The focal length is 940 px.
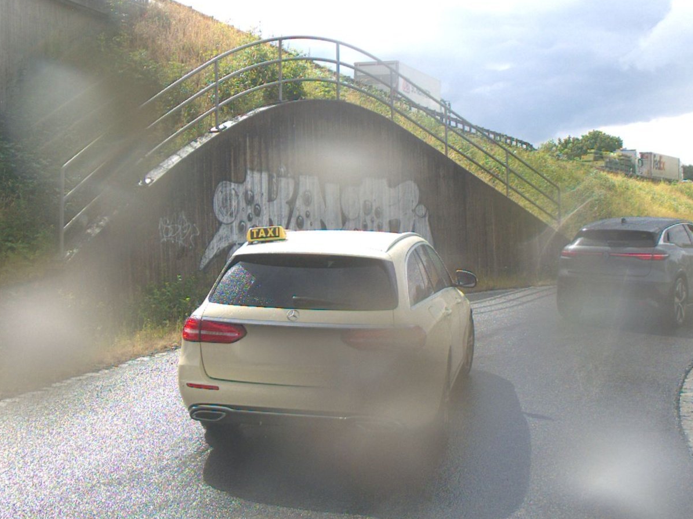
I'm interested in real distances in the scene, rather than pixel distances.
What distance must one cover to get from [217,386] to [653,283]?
8919 mm

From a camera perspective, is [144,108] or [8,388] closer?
[8,388]

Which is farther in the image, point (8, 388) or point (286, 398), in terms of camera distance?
point (8, 388)

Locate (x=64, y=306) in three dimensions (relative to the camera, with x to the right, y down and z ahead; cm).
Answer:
(-389, 61, 1271)

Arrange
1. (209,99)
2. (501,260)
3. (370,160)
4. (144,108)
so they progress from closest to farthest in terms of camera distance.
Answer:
(144,108), (209,99), (370,160), (501,260)

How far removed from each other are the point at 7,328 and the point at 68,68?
8.54 metres

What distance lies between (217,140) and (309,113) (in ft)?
8.97

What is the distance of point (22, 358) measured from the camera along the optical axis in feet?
33.8

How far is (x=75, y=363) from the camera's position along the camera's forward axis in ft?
32.7

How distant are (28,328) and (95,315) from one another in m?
1.05

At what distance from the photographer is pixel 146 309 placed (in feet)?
43.9

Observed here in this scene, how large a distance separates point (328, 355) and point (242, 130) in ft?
36.9

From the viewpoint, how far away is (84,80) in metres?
19.0

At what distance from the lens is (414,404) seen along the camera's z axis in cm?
580

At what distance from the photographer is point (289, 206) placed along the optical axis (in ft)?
58.1

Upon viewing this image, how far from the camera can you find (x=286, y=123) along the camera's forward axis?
1773 cm

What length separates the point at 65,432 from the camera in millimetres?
7066

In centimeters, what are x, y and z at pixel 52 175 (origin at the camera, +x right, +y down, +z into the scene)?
(-478, -130, 1498)

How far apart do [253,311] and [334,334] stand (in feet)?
1.76

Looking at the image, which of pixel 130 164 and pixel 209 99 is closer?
pixel 130 164

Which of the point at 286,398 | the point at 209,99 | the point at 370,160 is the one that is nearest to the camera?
the point at 286,398

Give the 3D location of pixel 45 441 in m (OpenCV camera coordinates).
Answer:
(-2.22, 1.28, 6.84)

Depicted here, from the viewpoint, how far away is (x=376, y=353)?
583 centimetres
